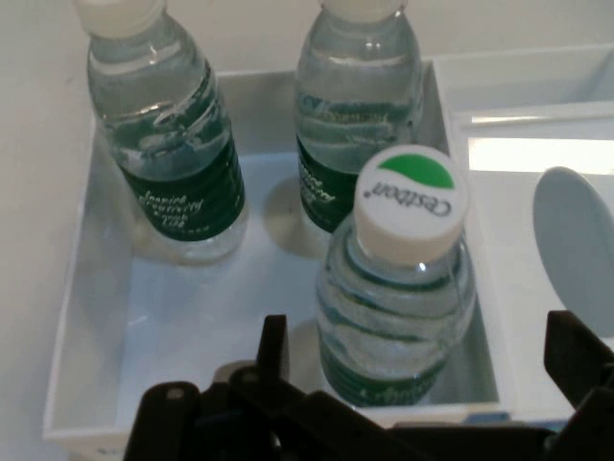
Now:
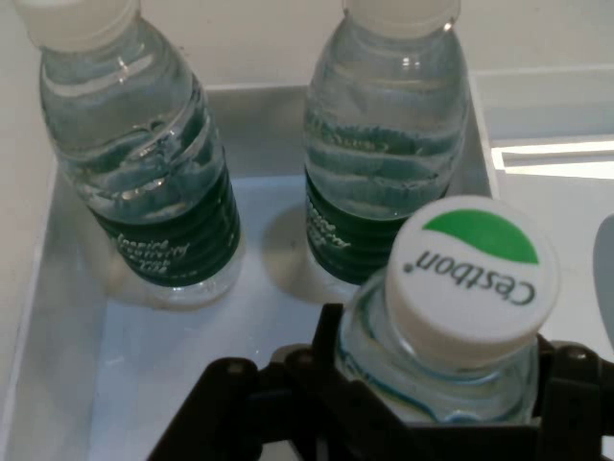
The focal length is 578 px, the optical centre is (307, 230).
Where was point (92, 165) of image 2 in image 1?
[126, 131]
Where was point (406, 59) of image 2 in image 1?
[369, 41]
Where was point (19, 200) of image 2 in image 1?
[53, 177]
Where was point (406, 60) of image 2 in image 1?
[369, 42]
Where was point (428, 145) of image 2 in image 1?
[391, 112]
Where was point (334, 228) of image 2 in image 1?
[321, 183]
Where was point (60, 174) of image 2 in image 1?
[95, 147]
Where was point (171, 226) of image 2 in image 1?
[188, 184]
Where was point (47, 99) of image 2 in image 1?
[93, 76]
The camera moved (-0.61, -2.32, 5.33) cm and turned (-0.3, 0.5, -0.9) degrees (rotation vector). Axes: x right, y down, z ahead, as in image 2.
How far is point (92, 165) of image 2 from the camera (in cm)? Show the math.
Match in image 1: (126, 131)
Lens distortion: small
Without the rotation = (126, 131) rotated by (0.3, -0.5, 0.9) degrees = (122, 125)
Disparity in y = 125 - 165 = -40 px
Pixels from centre = 125 - 230 = -105 px
Depth = (focal length * move down - pixels from centre * move ahead) / disparity = (578 * (-2.32) - (-105) * 5.33) / (-40) = (-1340.96 - (-559.65)) / (-40) = -781.31 / (-40) = 19.5 cm
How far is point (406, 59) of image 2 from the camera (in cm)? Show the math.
Match in image 1: (369, 41)
Lens distortion: small
Without the rotation = (369, 41) rotated by (0.3, -0.5, 0.9) degrees = (367, 39)
Disparity in x = 367 - 406 = -39 px
Pixels from centre = 367 - 307 = 60 px
Depth = (focal length * move right - pixels from centre * move ahead) / disparity = (578 * (-0.61) - 60 * 5.33) / (-39) = (-352.58 - 319.8) / (-39) = -672.38 / (-39) = 17.2 cm
